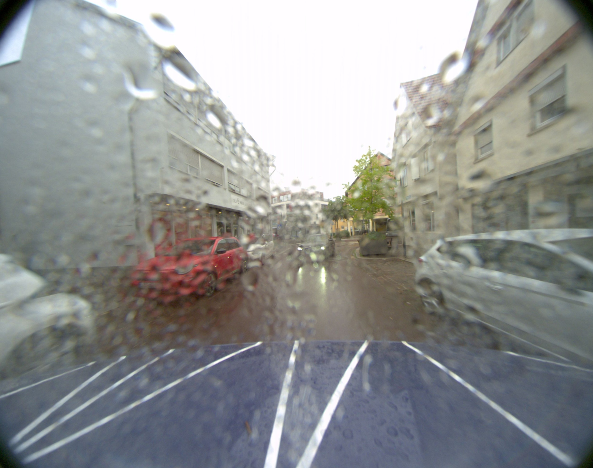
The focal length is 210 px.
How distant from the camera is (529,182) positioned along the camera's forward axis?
6.04 m

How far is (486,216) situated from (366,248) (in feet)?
18.1

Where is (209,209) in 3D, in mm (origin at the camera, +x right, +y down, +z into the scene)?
(-5208, -1583, 12341)

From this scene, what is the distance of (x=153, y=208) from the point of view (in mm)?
9922

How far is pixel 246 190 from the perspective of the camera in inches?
653

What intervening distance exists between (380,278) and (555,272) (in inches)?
212

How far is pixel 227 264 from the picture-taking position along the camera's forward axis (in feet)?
20.4

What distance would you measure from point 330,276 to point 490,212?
786 centimetres

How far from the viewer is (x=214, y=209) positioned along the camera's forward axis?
41.9 feet

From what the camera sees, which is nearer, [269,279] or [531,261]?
[531,261]

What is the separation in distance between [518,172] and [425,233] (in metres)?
7.32

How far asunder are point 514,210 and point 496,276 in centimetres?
706

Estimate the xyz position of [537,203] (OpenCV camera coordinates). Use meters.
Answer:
(7.04, -0.97, 6.12)

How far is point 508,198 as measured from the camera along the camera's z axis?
285 inches

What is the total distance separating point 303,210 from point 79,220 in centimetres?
4572

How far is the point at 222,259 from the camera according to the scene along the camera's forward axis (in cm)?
608

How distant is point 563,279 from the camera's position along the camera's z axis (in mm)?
2040

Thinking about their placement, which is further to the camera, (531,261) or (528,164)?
(528,164)

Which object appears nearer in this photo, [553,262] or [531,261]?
[553,262]

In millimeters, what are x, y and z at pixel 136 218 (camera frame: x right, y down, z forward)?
(-6250, -704, 8046)

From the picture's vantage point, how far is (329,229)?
62.8 meters

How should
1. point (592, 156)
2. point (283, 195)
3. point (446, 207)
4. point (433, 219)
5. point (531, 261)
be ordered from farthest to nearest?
point (283, 195) > point (433, 219) > point (446, 207) > point (592, 156) > point (531, 261)

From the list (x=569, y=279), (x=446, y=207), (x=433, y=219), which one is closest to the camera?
(x=569, y=279)
